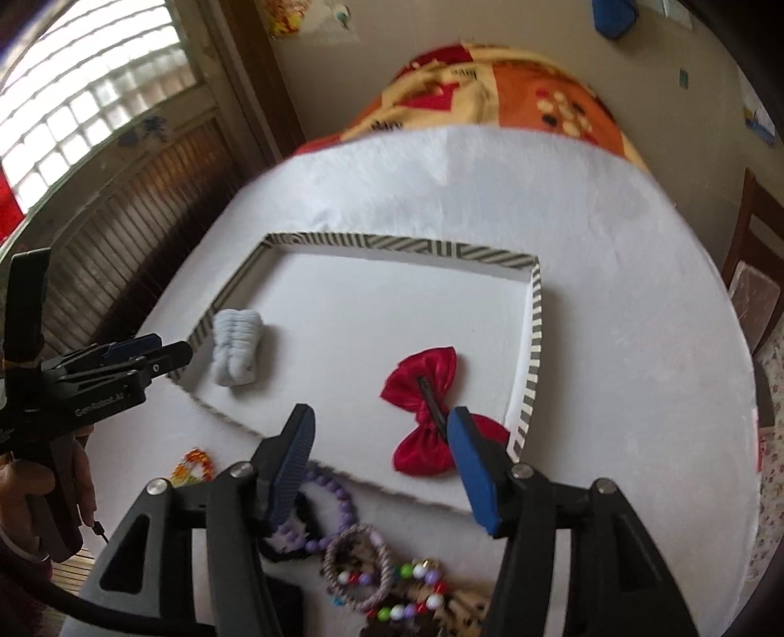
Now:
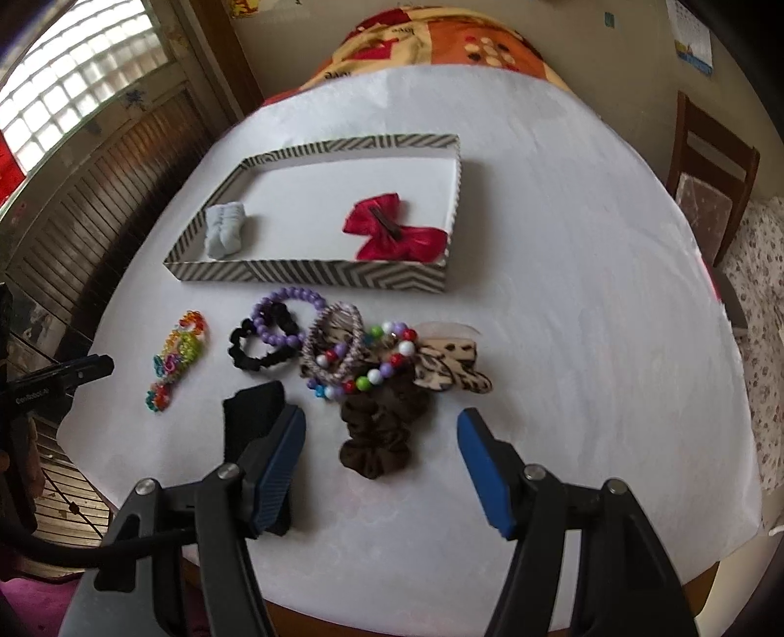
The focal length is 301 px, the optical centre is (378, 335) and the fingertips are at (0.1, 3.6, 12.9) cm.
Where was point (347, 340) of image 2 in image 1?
[373, 572]
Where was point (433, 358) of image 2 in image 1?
[459, 622]
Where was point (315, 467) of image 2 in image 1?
out of view
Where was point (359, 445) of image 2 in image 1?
out of view
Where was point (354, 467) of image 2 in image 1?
out of view
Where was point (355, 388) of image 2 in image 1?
[377, 618]
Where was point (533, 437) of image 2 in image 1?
out of view
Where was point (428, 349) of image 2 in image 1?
[457, 605]
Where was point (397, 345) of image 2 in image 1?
[425, 593]
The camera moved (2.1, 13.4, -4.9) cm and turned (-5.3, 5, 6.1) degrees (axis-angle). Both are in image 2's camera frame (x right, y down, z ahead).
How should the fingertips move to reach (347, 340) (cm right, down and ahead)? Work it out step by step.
In image 1: (373, 572)
Lens distortion: too large to triangulate
Estimated depth ≈ 21.2 cm
Right of the camera = (x - centre x) * depth / focal length = (347 - 378) * 21.2 / 301 = -2.2 cm
Down from the camera = (y - centre y) * depth / focal length = (340 - 335) * 21.2 / 301 = 0.4 cm
From the fingertips = (right, down, depth) - fingertips = (-2.2, 0.4, 21.2) - (0.1, 3.6, 12.9) = (-2.3, -3.2, 8.3) cm
Would the fingertips close on that exact spot? no
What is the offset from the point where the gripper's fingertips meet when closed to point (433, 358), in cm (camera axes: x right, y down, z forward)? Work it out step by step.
In image 1: (459, 622)
Lens distortion: too large to triangulate
Estimated depth ≈ 17.6 cm
Right of the camera = (x - centre x) * depth / focal length = (433 - 378) * 17.6 / 301 = 3.2 cm
Down from the camera = (y - centre y) * depth / focal length = (358 - 335) * 17.6 / 301 = 1.3 cm
From the fingertips = (right, down, depth) - fingertips = (3.2, 1.3, 17.6) - (0.1, 3.6, 12.9) = (3.1, -2.3, 4.7) cm
Would the fingertips close on that exact spot? no
